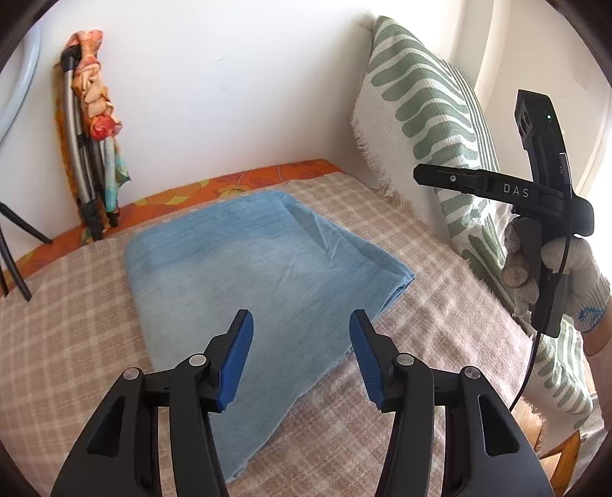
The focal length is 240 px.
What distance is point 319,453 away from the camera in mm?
147

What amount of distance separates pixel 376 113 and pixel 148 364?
53.5 cm

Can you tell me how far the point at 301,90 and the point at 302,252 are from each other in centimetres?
34.5

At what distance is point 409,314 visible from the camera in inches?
10.39

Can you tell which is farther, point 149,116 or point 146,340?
point 149,116

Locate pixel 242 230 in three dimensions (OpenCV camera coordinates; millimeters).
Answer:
(-69, -27, 270)

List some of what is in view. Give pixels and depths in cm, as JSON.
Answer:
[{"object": "checked bed cover", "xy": [439, 306], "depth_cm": 27.9}, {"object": "light blue denim pants", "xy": [244, 275], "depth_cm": 23.4}]

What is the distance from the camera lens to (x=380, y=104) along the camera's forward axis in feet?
1.247

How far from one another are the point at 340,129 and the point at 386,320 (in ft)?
1.513

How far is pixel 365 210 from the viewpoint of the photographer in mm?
408

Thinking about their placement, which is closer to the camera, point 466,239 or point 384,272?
point 384,272

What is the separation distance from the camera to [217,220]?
272 millimetres

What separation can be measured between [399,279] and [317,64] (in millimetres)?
425

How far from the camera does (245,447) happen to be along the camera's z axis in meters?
0.130

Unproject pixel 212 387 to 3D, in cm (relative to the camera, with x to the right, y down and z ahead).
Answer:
(-2.9, 4.3, 6.3)

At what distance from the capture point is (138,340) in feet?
0.602

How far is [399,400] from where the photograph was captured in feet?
0.196

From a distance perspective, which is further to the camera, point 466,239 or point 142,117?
point 466,239
